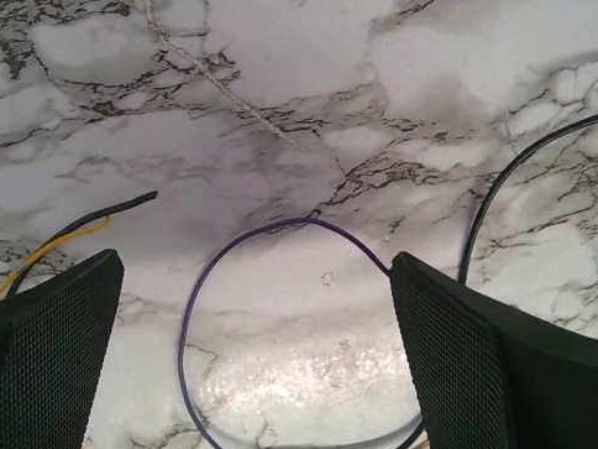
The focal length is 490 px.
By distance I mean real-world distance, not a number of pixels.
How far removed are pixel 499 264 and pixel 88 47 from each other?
170mm

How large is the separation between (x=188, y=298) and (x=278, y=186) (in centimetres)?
5.3

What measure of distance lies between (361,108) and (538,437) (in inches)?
4.78

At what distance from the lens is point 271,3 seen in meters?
0.16

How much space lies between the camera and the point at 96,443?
0.18 metres

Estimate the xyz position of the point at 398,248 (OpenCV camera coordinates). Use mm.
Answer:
(37, 9, 186)

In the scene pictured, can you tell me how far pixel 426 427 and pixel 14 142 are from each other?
0.15 m

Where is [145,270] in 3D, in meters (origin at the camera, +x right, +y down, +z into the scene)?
(-0.055, 0.016, 0.172)

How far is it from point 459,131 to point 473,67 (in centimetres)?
2.3

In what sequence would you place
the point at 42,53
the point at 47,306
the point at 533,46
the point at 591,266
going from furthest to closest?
the point at 591,266, the point at 533,46, the point at 42,53, the point at 47,306

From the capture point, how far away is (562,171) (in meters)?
0.19

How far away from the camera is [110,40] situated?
15.3 cm

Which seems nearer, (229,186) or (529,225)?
(229,186)

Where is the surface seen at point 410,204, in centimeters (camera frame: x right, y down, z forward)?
(4.1, -0.8, 18.3)

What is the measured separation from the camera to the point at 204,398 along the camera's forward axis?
0.19m

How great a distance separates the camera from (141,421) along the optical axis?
18.4cm

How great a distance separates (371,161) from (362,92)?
0.03 m

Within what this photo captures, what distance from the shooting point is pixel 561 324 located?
0.20 metres

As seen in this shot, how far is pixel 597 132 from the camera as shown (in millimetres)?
189

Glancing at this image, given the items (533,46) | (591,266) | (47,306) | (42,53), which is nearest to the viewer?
(47,306)

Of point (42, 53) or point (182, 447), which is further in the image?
point (182, 447)

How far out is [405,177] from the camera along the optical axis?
0.591ft
